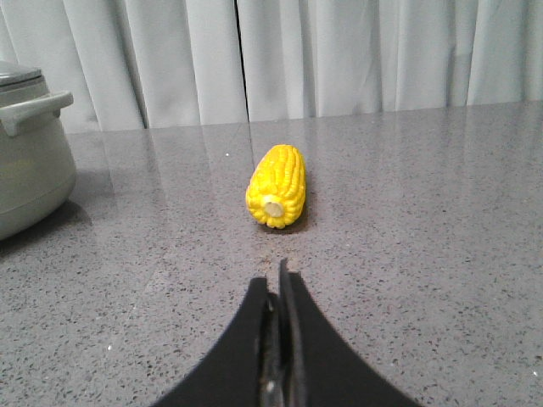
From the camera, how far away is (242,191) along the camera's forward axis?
46.0 cm

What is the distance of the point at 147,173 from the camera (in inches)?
21.49

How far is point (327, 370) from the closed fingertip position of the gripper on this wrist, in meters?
0.047

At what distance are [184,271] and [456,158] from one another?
1.146 ft

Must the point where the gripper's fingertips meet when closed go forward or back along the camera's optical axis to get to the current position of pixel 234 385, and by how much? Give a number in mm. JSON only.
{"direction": "back", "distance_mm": 50}

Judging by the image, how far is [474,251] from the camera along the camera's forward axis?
0.307 m

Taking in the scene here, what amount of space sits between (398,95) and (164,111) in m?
0.428

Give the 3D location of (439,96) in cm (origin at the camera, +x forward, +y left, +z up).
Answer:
(74.1, -30.0, 17.2)

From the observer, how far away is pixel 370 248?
324 mm

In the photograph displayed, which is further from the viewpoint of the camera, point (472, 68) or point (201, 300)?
point (472, 68)

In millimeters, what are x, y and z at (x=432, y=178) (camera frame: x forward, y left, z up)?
(445, -173, 16)

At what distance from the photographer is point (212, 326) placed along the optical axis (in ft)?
0.841

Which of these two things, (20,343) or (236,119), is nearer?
(20,343)

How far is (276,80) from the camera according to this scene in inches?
29.67

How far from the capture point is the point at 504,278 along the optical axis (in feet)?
0.903

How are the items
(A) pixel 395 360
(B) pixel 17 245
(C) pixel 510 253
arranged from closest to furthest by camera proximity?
(A) pixel 395 360
(C) pixel 510 253
(B) pixel 17 245

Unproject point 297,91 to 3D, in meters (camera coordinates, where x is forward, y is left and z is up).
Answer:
(0.757, -0.052, 0.186)

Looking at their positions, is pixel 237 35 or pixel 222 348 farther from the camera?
pixel 237 35

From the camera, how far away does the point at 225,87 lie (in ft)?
2.490

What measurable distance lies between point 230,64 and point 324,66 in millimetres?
165

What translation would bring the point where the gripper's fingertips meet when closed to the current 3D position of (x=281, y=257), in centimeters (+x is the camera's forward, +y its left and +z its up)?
(20.7, -0.7, -1.8)

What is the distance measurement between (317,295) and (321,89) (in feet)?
1.777

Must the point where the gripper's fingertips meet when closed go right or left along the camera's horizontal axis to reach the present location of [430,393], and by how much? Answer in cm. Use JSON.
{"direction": "right", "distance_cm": 7.3}

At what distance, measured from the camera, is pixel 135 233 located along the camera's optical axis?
38.4cm

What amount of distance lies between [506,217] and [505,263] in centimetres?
7.5

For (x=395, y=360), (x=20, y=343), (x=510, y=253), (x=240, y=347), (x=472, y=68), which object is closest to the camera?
(x=240, y=347)

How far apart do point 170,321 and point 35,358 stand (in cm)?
7.8
